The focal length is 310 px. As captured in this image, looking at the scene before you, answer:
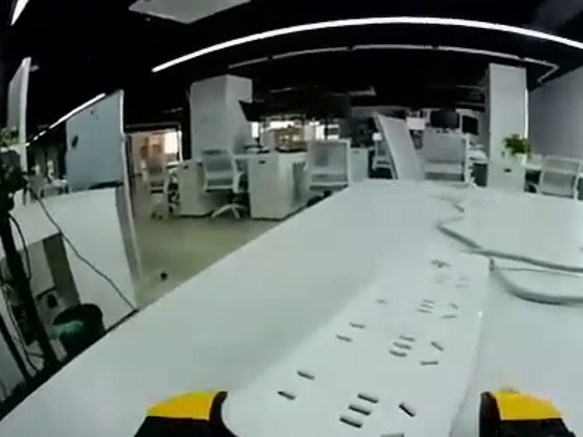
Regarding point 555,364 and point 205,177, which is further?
point 205,177

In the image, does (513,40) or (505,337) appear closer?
(505,337)

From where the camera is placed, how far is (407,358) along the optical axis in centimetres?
11.0

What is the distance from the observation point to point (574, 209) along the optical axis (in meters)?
0.553

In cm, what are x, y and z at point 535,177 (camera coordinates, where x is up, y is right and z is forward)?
(51.5, 245.2, 245.4)

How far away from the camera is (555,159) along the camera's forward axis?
7.053ft

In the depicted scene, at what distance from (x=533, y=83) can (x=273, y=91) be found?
16.742 ft

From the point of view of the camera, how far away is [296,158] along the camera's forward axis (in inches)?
149.19

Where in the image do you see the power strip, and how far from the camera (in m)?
(377,375), 0.101 m

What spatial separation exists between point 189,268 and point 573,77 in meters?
5.809

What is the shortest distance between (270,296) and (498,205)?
0.574 m

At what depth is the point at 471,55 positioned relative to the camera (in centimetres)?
435.7

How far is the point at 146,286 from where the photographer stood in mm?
2069

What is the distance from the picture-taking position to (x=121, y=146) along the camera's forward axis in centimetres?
176.9

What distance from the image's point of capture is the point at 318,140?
3485 millimetres

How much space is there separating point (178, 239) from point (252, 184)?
1.036 metres

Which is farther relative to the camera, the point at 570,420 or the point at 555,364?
the point at 555,364

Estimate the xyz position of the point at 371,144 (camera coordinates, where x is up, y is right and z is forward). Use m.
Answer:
(1.363, 1.410, 5.404)
